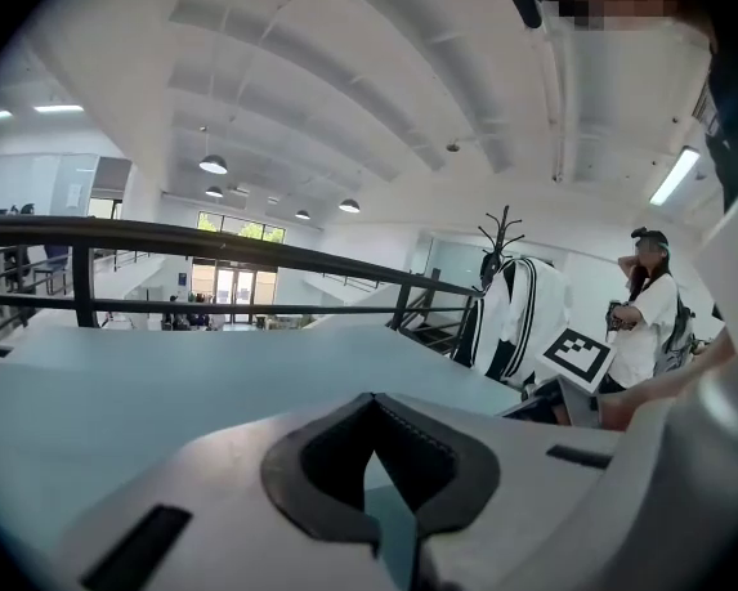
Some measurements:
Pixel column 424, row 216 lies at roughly 429 cm from the camera.
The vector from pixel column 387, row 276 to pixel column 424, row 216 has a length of 388 cm.
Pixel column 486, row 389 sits 49 cm from the camera.
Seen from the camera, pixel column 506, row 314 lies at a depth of 55 cm.
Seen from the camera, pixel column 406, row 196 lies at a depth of 455 cm.
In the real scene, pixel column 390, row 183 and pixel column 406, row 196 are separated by 67 cm, point to point.
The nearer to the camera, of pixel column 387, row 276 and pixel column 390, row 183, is pixel column 387, row 276.
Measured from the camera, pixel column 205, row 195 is 417 cm away.
